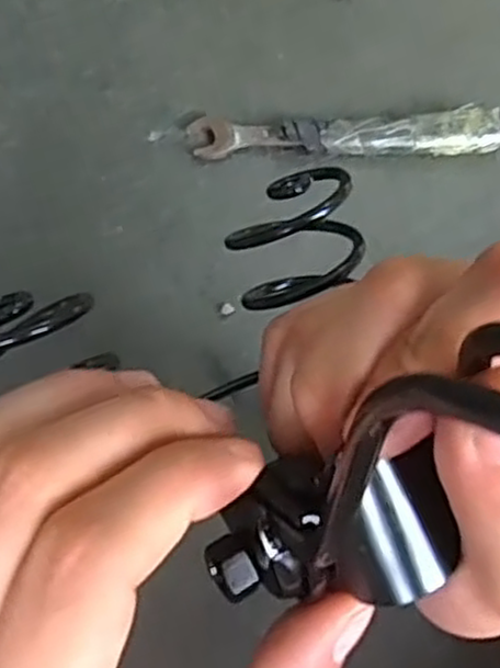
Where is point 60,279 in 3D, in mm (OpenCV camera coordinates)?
(-91, -27, 386)

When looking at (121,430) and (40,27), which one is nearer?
(121,430)

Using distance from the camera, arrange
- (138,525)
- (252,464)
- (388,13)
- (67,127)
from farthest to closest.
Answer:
1. (388,13)
2. (67,127)
3. (252,464)
4. (138,525)

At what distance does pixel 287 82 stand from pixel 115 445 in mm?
319

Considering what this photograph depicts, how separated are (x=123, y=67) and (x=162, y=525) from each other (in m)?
0.34

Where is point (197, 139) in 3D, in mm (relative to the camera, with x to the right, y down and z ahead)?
(-28, -104, 419)

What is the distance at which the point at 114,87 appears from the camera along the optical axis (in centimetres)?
43.7

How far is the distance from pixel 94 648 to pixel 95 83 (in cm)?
35.0

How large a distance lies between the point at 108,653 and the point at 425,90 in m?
0.37

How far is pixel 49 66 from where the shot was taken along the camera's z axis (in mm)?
438

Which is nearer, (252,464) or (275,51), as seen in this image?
(252,464)

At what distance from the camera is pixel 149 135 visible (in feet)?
1.38

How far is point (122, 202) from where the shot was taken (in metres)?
0.41

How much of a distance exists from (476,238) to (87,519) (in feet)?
1.03

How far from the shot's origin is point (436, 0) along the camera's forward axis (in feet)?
1.54

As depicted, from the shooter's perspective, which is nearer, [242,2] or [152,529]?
[152,529]

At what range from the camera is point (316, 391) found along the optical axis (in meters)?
0.18

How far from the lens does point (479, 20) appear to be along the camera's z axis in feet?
1.53

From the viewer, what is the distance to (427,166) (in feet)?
1.40

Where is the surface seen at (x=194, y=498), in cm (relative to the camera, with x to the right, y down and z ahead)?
(-1.1, 3.4, 17.0)

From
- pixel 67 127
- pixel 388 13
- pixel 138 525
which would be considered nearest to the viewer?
pixel 138 525

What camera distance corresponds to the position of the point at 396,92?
44.5 cm

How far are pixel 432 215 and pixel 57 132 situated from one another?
8.13 inches
